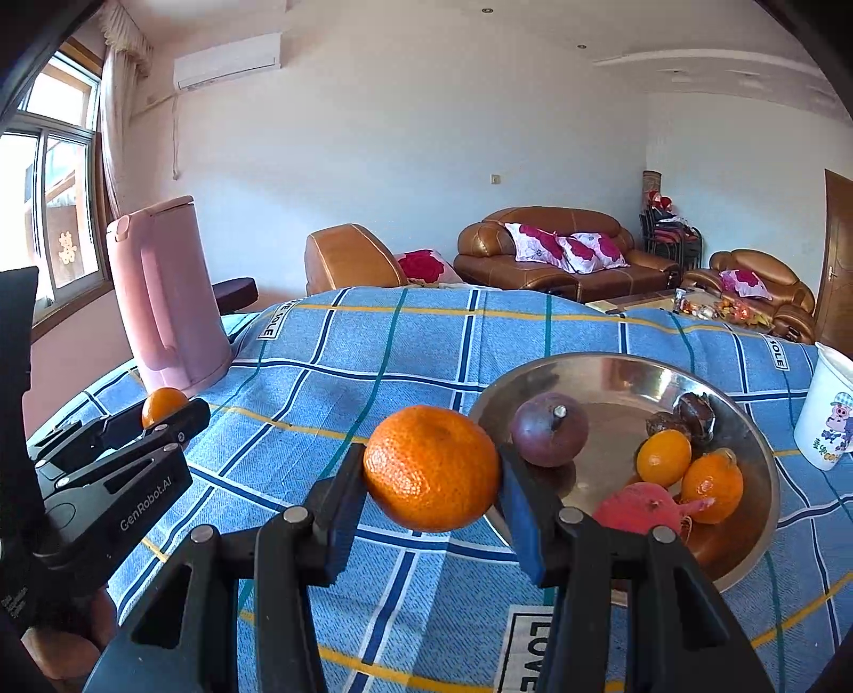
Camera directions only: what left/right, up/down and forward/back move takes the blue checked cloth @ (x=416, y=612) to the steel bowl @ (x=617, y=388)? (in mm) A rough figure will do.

175 to the right, 100 up and 133 forward

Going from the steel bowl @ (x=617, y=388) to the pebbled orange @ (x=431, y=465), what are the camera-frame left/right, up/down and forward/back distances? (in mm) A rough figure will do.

168 to the left, 11 down and 164 back

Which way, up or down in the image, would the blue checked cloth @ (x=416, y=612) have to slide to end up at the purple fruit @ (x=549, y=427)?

up

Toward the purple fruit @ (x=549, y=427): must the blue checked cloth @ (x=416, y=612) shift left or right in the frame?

right

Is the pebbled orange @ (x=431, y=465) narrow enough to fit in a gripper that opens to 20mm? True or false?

False

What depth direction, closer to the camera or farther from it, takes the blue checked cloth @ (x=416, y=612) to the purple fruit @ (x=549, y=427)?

farther

